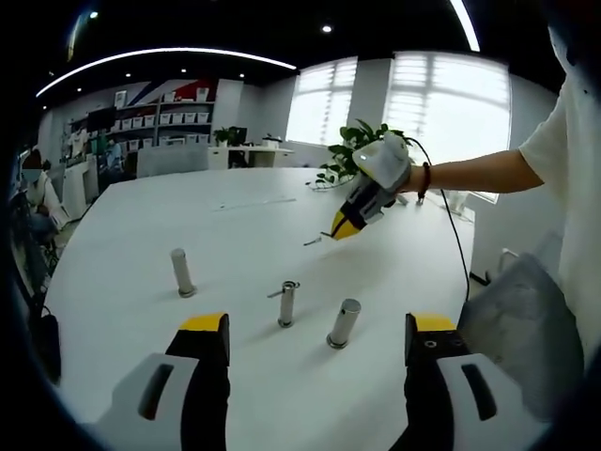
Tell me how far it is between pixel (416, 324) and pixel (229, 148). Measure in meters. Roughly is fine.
The segment joining pixel (416, 324) and pixel (229, 148) has a length of 3.2 m.
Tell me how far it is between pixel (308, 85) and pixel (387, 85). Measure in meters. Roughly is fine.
The segment joining pixel (308, 85) and pixel (387, 85) has a length of 1.9 m.
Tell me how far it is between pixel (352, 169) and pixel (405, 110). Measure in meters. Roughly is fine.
The segment joining pixel (352, 169) and pixel (405, 110) has a length of 2.1 m.
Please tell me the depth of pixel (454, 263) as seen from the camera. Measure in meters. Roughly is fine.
Along the camera's viewing axis, pixel (454, 263) is 0.4 m out.
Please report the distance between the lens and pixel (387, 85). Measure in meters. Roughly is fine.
Seen from the camera, pixel (387, 85) lies at a depth of 2.1 m.
